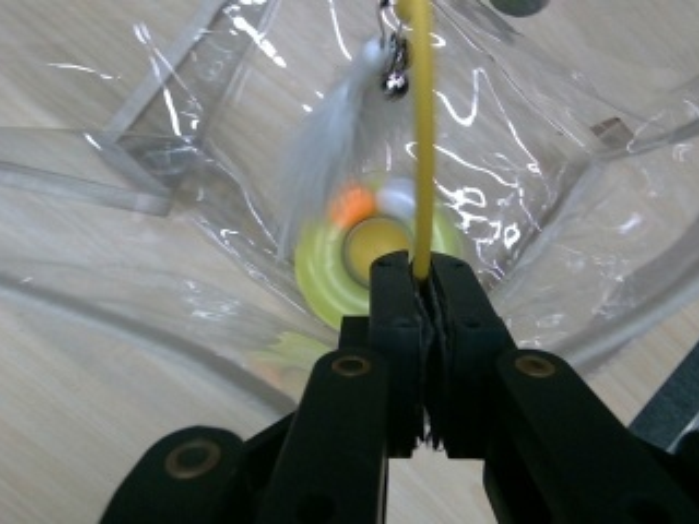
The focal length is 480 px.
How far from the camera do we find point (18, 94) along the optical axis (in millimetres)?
282

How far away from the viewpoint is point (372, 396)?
6.6cm

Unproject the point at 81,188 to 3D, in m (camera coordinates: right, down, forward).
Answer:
(-0.156, -0.043, 0.285)

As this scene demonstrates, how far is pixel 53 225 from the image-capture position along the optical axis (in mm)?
286

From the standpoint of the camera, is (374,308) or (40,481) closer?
(374,308)

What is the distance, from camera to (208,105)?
28.5 centimetres

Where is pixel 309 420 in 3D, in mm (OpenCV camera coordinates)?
(-5, 20, 61)

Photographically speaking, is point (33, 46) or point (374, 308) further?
point (33, 46)

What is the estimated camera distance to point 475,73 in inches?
11.42

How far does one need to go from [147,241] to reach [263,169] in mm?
81

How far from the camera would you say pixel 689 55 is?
295 mm

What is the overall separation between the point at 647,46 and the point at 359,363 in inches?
12.99

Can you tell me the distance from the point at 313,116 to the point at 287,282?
10.1 centimetres

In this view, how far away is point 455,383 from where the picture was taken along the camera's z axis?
3.10 inches

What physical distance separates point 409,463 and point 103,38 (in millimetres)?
316

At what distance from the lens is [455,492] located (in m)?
0.302

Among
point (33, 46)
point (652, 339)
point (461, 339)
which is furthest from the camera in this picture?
point (652, 339)
